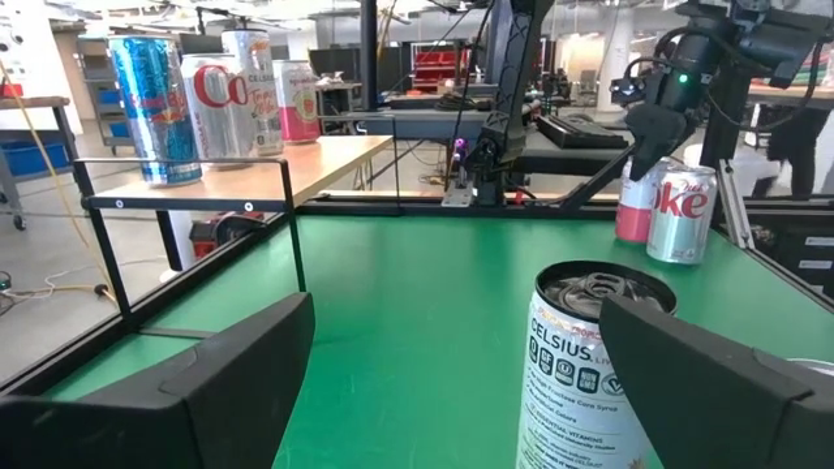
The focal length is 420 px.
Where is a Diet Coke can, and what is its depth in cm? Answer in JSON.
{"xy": [679, 214], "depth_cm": 52.3}
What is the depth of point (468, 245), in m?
0.62
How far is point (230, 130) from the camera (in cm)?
47.1
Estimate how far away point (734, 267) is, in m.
0.53
